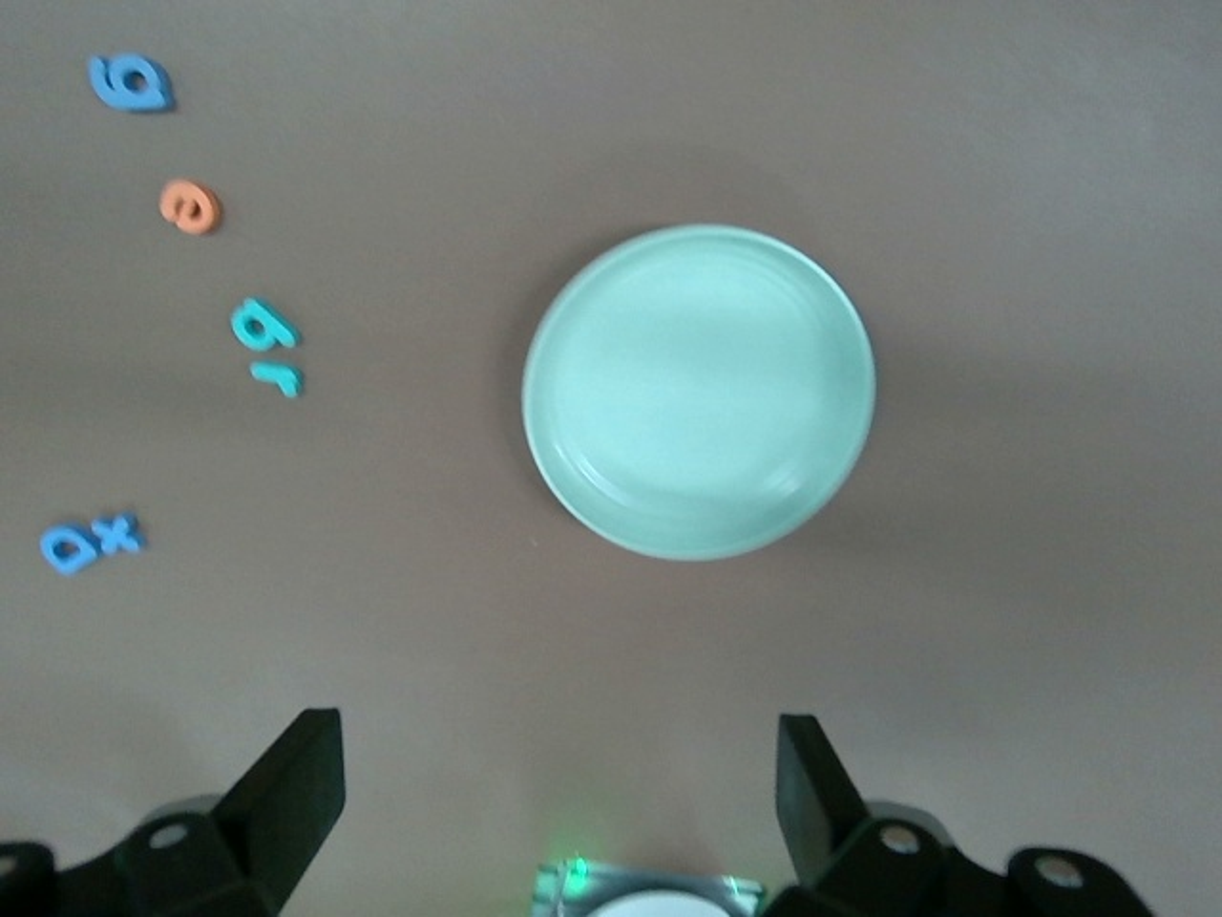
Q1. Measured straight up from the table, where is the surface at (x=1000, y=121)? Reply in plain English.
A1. Its height is 0 mm.

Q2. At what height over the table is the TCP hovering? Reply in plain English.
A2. The drop is 295 mm.

